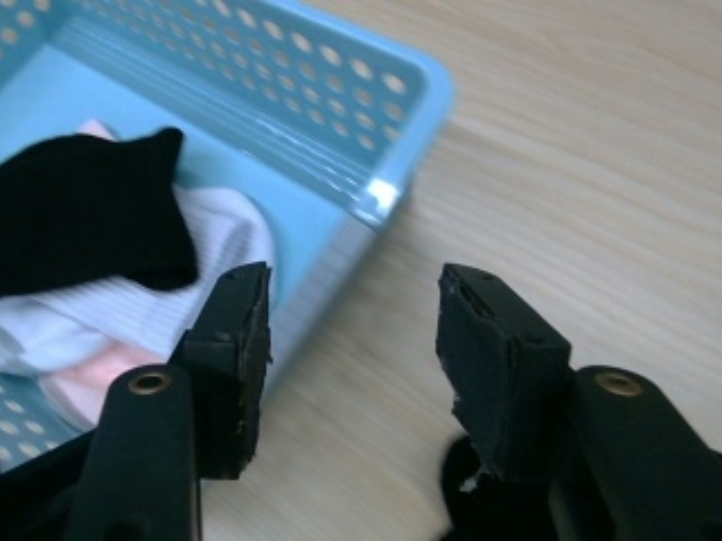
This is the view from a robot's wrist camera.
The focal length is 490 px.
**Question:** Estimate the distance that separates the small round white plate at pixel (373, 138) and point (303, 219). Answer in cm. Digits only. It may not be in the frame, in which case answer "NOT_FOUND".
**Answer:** NOT_FOUND

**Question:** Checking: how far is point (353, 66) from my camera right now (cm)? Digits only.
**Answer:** 19.4

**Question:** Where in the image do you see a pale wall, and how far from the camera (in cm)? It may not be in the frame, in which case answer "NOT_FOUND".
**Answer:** NOT_FOUND

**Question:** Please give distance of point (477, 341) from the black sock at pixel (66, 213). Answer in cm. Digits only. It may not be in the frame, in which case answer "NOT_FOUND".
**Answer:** 20.5

